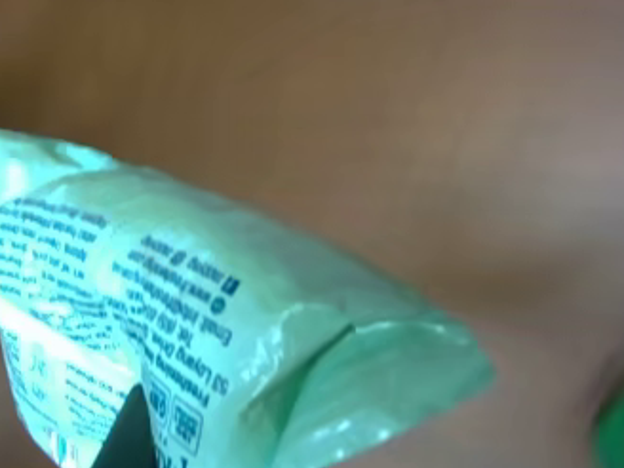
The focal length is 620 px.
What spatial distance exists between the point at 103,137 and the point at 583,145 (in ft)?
1.156

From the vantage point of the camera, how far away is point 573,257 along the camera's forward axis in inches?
14.25

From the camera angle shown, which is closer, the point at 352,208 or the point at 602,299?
the point at 602,299

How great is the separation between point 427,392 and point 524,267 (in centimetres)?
31.2

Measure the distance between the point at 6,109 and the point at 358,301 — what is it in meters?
0.573

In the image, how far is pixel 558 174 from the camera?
0.367 m

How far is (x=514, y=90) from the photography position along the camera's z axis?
377 mm

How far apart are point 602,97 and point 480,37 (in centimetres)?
7.7

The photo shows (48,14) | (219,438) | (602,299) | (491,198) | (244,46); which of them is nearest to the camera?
(219,438)

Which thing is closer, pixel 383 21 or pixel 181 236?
pixel 181 236

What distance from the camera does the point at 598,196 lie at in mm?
358

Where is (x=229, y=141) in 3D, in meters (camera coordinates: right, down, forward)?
(-0.062, -0.068, 0.451)

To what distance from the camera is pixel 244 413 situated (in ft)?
0.212

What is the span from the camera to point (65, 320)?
9.0 centimetres

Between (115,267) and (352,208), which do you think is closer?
(115,267)

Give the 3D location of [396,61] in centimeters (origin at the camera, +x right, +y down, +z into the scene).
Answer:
(5.4, -11.2, 40.5)

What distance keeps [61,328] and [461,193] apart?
323 millimetres

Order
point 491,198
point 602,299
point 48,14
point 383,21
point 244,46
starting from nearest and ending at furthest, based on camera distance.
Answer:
point 602,299
point 491,198
point 383,21
point 244,46
point 48,14

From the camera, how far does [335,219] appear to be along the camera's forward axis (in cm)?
41.5

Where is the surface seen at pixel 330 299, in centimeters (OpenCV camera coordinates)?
(0.2, 0.7, 7.2)

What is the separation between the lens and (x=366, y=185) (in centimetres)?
40.9

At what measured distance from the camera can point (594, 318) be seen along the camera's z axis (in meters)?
0.357
